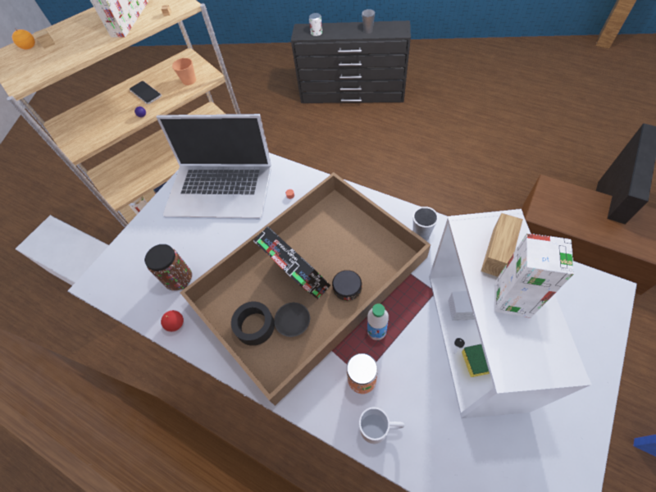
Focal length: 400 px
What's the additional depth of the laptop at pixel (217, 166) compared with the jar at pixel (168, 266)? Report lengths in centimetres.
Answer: 34.1 centimetres.
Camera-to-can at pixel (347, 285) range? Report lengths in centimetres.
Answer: 112.6 centimetres.
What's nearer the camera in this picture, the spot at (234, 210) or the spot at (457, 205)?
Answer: The spot at (234, 210).
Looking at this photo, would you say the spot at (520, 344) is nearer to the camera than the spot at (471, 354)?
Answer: Yes.
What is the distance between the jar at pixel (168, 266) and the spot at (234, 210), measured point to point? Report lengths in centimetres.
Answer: 31.7 centimetres.
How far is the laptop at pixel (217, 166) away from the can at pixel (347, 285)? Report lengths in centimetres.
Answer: 68.2 centimetres.
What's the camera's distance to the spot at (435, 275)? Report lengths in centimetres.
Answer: 113.3 centimetres.
